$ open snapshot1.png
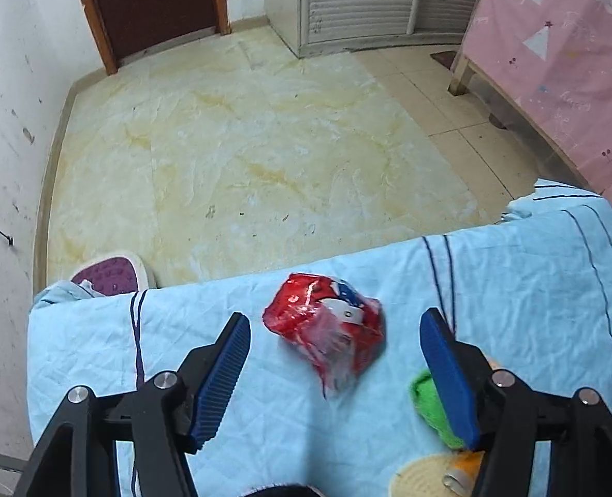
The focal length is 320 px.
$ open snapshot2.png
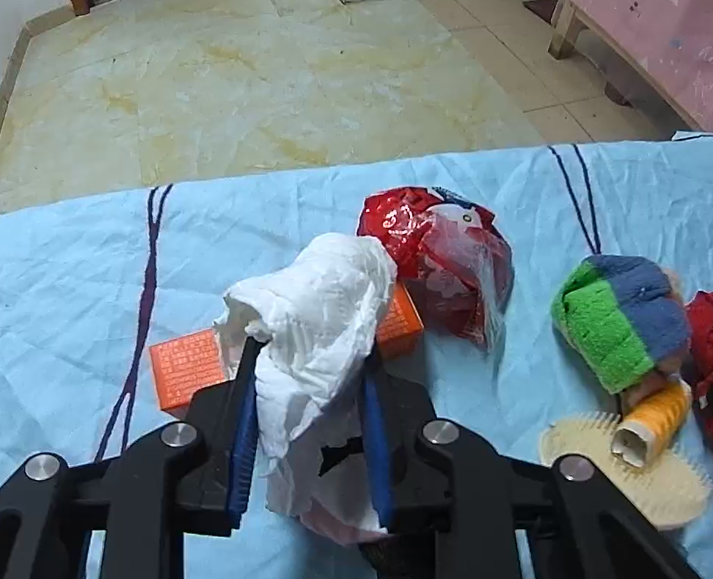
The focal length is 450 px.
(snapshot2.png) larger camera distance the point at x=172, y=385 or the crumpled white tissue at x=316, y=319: the point at x=172, y=385
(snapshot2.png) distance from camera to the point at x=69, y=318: 16.5 centimeters
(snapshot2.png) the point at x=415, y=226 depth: 15.4 centimeters
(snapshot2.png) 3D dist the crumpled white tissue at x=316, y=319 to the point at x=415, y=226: 6.0 centimeters
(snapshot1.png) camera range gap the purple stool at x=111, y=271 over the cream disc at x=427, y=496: 81.0 centimeters
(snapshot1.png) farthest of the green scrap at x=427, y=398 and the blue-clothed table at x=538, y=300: the blue-clothed table
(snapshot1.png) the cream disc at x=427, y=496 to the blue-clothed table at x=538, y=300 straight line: 16.0 centimeters
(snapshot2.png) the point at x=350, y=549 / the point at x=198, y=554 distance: 5.2 centimeters
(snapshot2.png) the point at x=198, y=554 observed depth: 13.1 centimeters
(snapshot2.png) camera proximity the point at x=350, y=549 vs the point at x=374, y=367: the point at x=374, y=367
